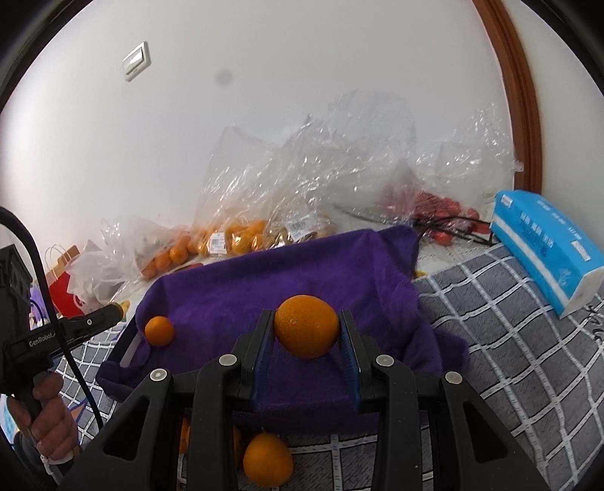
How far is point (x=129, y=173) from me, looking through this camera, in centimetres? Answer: 43.7 centimetres
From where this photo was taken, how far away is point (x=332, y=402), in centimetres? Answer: 11.6 centimetres
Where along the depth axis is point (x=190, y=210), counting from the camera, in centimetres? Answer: 47.5 centimetres
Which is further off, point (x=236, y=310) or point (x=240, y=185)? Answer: point (x=240, y=185)
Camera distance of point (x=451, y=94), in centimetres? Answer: 29.4 centimetres
